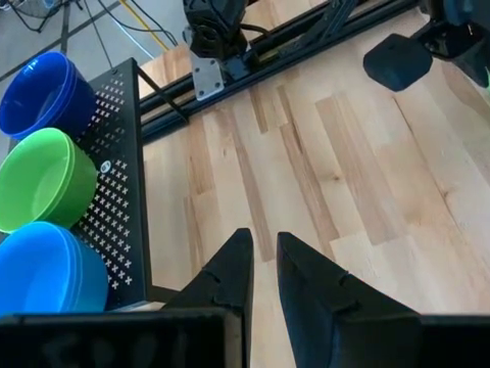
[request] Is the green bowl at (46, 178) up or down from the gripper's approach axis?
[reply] You'd move down.
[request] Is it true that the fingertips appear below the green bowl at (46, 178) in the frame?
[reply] Yes.
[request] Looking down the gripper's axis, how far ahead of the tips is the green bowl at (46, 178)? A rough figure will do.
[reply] Around 11 in forward.
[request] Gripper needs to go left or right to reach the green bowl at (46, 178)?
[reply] From what I can see, left.
